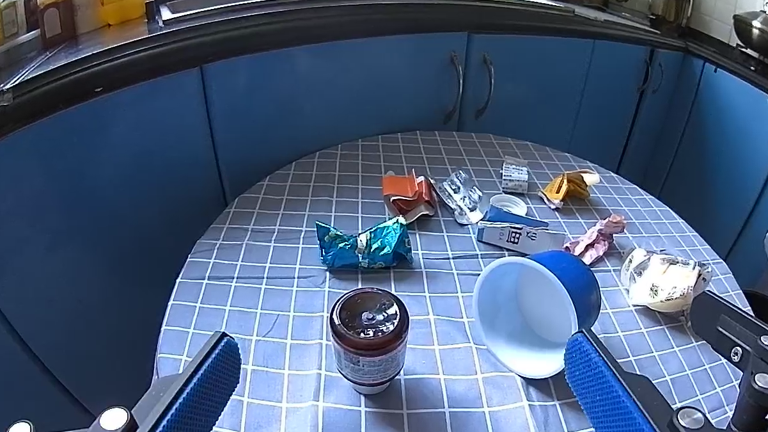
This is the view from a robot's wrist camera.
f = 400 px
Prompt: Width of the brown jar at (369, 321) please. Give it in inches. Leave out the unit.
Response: 1.6

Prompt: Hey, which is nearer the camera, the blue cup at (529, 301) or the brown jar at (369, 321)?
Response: brown jar

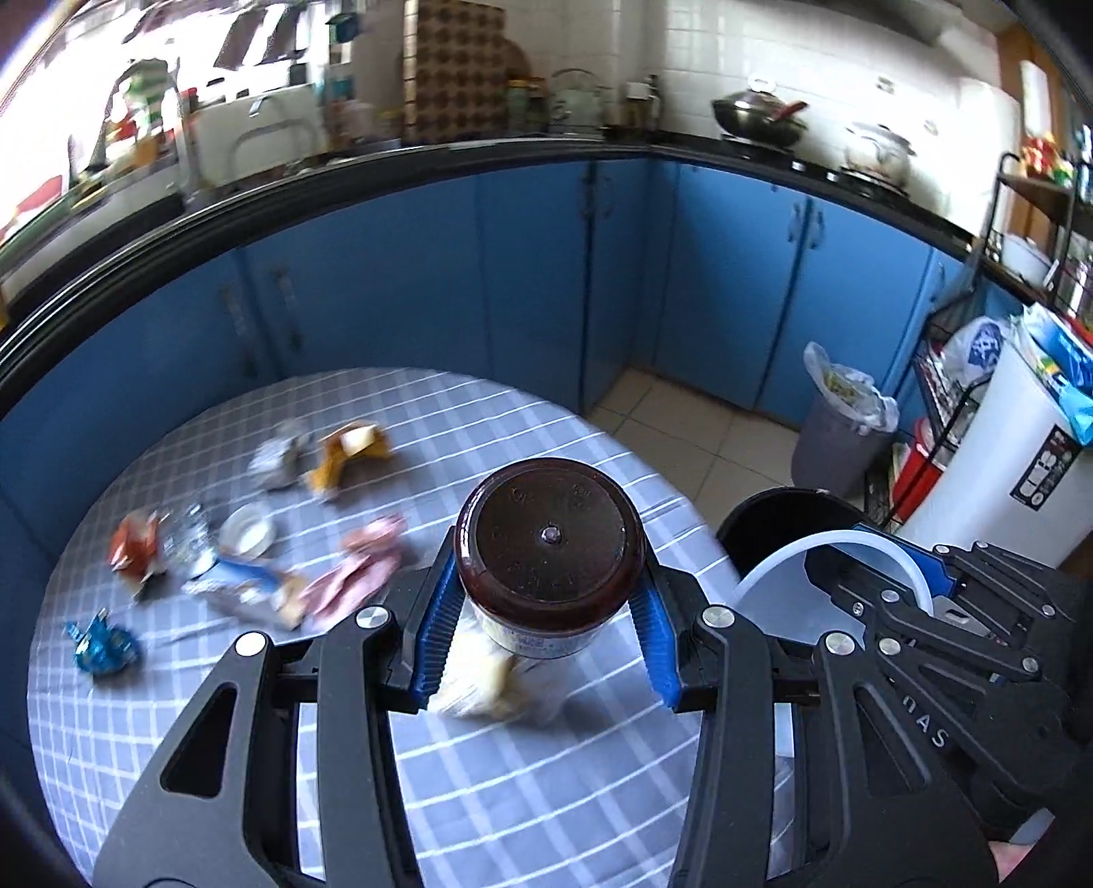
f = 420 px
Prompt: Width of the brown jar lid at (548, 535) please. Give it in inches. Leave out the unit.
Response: 1.8

